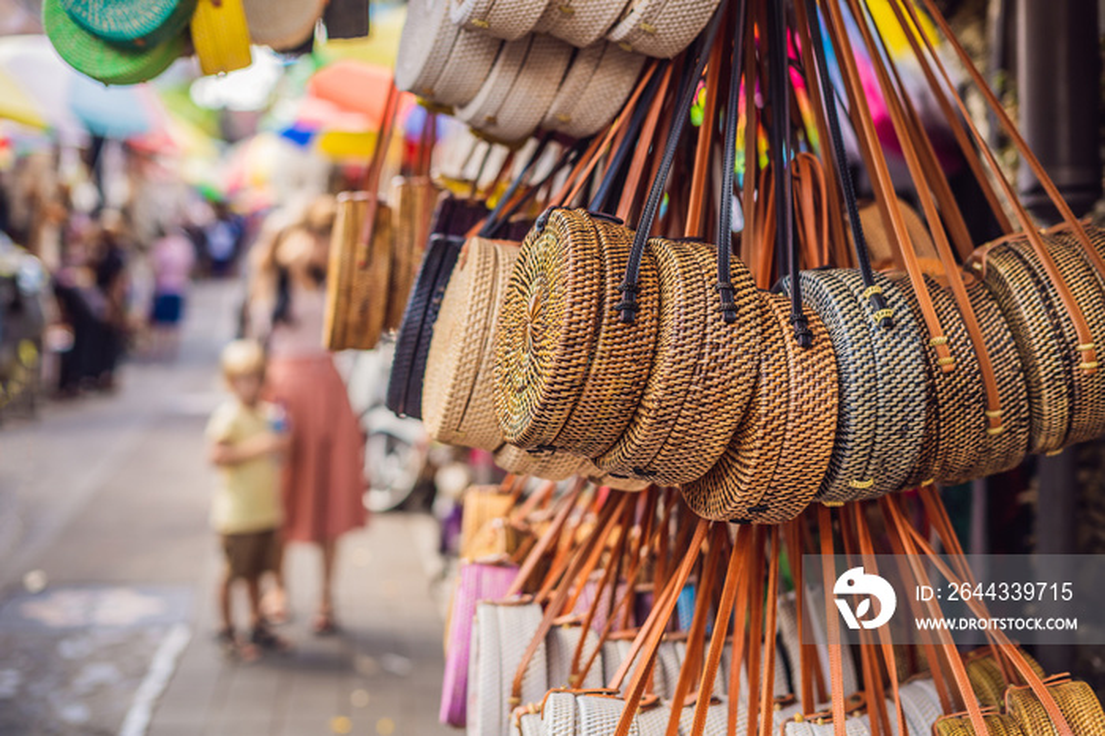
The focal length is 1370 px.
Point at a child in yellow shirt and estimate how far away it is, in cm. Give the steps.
Location: (245, 491)
Endpoints: (242, 340), (248, 656)
Apparent span = sqrt((248 - 242)^2 + (656 - 340)^2) = 316 px
True span: about 113.0 cm
Distance from the camera = focal length * true span / apparent span = 1370 * 113.0 / 316 = 489.9 cm
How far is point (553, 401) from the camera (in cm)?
211.9
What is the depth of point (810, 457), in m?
2.14
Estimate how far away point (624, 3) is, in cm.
228.0
